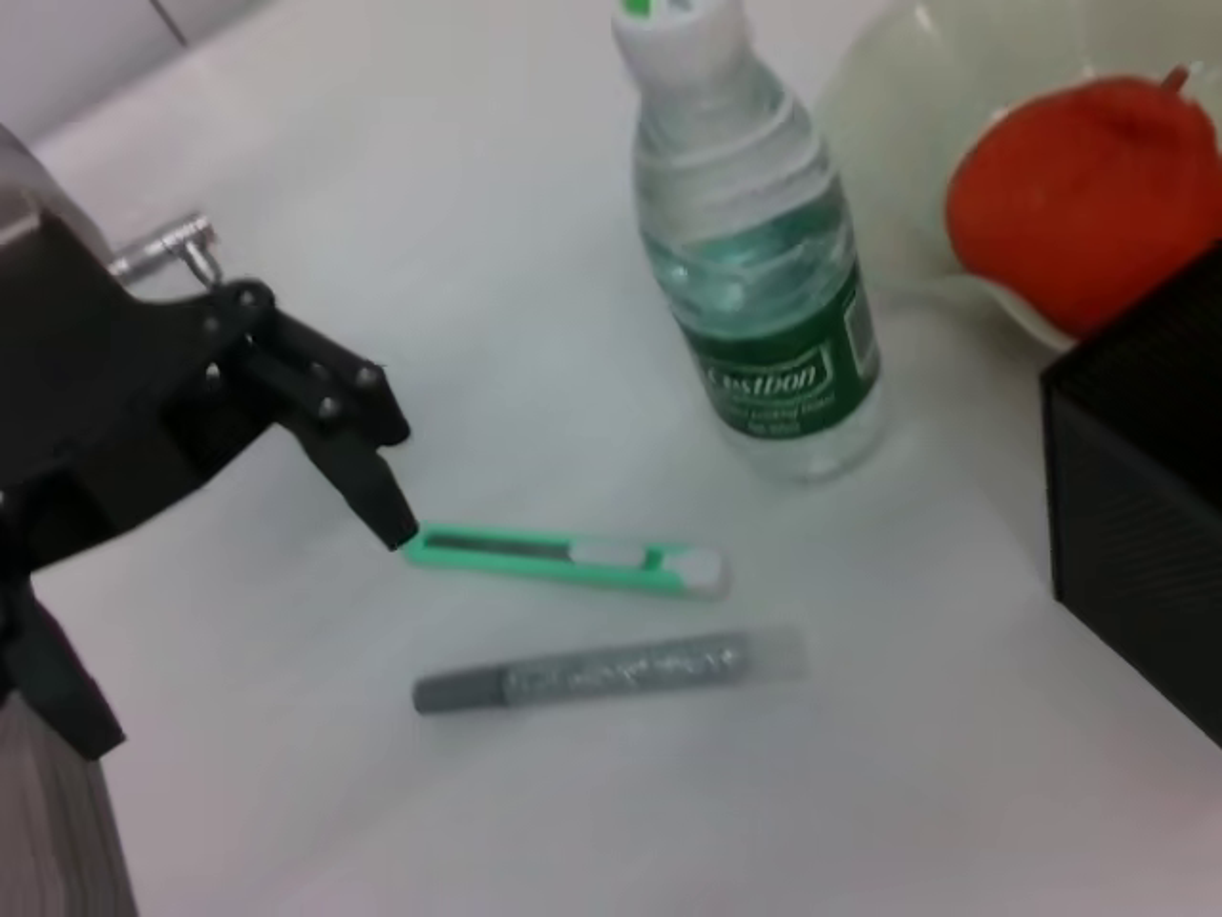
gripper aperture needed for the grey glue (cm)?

1.6 cm

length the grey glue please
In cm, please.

12.9 cm

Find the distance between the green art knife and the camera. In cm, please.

40.1 cm

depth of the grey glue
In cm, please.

36.8 cm

